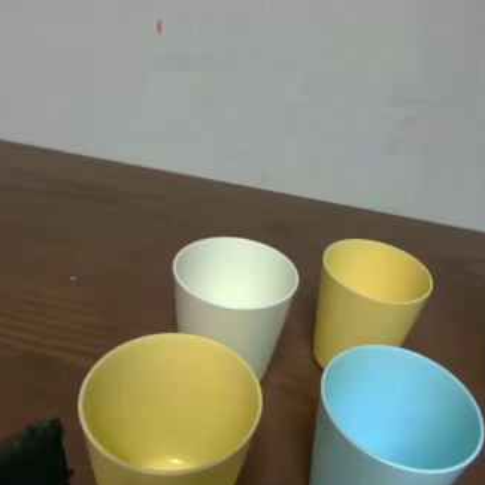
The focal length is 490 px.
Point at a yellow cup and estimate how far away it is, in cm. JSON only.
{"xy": [379, 263], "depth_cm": 35.5}
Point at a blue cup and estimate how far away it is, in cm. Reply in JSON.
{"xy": [399, 426], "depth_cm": 27.2}
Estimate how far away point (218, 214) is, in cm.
53.7
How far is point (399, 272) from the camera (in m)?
0.35
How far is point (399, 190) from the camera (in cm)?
58.1
